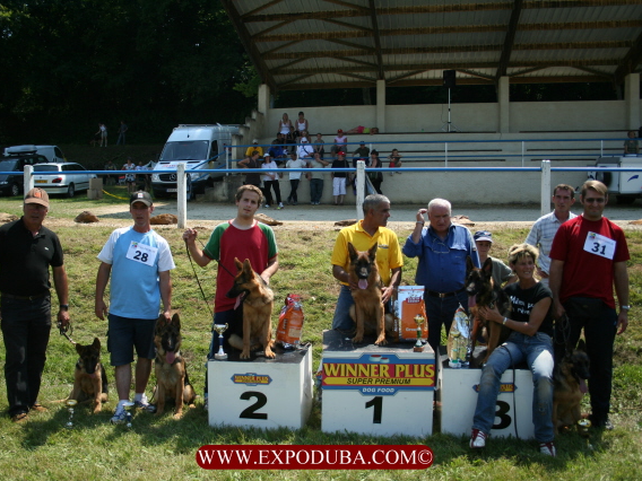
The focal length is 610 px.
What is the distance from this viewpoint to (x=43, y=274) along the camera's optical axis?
17.7ft

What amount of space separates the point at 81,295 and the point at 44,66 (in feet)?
114

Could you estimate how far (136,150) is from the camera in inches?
1417

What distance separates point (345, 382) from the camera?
198 inches

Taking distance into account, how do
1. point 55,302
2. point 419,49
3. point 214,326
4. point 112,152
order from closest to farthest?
point 214,326 → point 55,302 → point 419,49 → point 112,152

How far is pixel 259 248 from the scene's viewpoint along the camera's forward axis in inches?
211

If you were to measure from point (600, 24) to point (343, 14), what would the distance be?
25.0ft

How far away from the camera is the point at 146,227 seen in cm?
538

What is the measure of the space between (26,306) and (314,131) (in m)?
17.4

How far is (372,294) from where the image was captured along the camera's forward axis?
5.16 m

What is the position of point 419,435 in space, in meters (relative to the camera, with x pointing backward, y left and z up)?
(-5.01, -0.81, -1.60)

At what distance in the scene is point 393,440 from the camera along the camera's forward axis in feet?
16.2

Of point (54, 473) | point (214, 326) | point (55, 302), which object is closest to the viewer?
point (54, 473)

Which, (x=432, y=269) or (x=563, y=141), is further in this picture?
(x=563, y=141)

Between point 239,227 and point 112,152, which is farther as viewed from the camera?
point 112,152

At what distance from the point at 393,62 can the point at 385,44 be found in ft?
4.28

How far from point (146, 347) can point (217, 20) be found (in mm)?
33768

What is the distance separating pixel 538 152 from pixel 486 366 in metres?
16.6

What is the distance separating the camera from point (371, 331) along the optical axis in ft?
17.7

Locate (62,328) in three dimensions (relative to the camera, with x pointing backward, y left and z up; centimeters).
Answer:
(-570, 242, -82)

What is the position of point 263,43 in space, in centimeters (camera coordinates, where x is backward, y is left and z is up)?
(-1981, 186, 641)

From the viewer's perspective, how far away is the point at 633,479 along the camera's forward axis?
4261 mm
